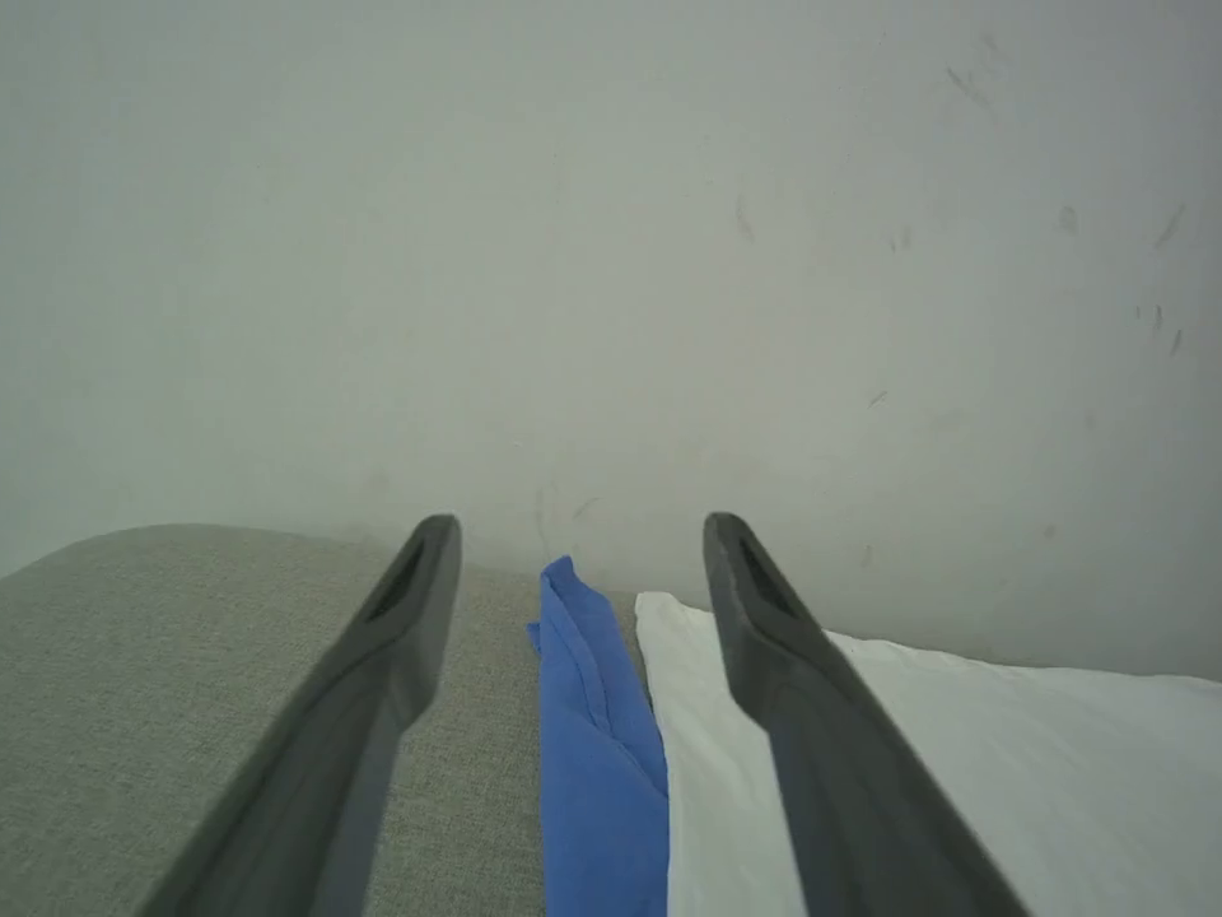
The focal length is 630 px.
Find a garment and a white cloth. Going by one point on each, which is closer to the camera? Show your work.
Garment: pixel (603, 781), depth ≈ 22.4 cm
White cloth: pixel (1158, 797), depth ≈ 26.5 cm
Depths: 22.4 < 26.5
Closer: garment
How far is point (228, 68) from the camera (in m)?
0.430
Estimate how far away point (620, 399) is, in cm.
47.4
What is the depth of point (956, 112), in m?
0.374
